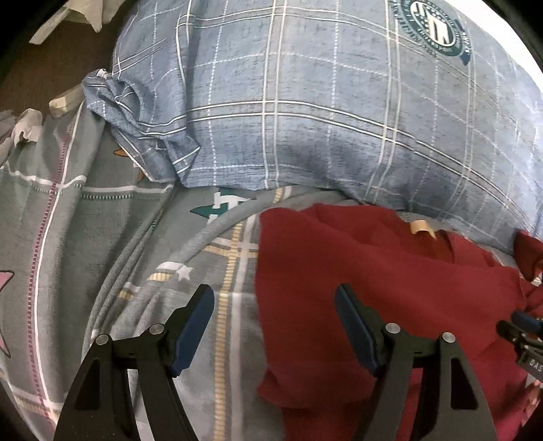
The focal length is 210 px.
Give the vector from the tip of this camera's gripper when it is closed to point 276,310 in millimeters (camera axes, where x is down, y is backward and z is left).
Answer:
(19, -3, -2)

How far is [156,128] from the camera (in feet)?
0.717

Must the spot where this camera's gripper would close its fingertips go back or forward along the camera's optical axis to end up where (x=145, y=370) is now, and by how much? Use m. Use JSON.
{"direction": "back", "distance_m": 0.082}

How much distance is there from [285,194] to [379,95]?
17.3cm

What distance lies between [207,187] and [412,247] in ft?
0.887

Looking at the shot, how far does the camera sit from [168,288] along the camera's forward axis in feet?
0.480

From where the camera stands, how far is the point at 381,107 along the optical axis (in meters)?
0.199

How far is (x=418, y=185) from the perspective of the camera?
0.781 ft

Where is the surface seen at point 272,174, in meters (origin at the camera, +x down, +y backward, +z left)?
(-0.073, -0.271, 0.003)

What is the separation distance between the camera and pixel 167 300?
14.1cm

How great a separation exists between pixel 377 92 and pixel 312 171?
136 millimetres

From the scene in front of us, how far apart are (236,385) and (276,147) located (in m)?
0.244

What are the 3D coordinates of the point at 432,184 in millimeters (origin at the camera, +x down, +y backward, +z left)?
(-65, -232, -224)

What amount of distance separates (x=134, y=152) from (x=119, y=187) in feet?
0.173

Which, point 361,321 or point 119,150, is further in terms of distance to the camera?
point 119,150

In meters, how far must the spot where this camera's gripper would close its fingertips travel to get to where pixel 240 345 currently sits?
0.052

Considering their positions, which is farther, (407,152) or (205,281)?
(407,152)

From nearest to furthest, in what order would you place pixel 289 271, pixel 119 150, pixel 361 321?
pixel 361 321 < pixel 289 271 < pixel 119 150

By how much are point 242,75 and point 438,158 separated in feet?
0.914

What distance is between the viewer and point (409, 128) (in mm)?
202

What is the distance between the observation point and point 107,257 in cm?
15.5

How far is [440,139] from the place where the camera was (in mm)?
199

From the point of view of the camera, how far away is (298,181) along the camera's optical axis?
0.870ft

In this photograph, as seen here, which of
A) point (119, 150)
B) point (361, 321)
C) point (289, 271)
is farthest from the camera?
point (119, 150)

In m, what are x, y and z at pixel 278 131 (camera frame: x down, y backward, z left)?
(-0.117, -0.231, -0.005)

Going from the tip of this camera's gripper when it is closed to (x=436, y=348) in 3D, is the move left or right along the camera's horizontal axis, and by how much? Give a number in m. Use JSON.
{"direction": "right", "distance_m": 0.067}

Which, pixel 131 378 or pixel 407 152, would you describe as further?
pixel 407 152
